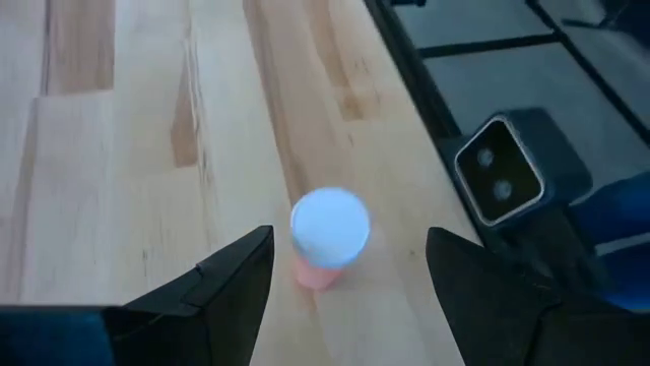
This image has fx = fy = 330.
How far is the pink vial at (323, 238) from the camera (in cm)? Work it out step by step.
Real span ≈ 2.5 cm
Endpoints: (293, 241), (369, 234)
Apparent span = sqrt((369 - 293)^2 + (241 - 234)^2) = 76 px
Distance = focal length * real span / apparent span = 330 * 2.5 / 76 = 10.9 cm
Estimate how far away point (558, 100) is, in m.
1.404
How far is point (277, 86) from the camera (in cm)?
21.4
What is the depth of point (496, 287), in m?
0.073
